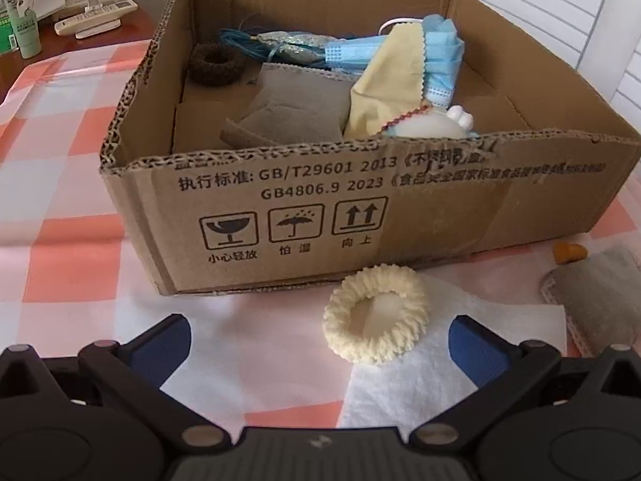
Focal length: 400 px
the cream scrunchie vs the cardboard box nearer: cardboard box
range the cream scrunchie at 376,281 to the cardboard box at 210,215 (inches): 3
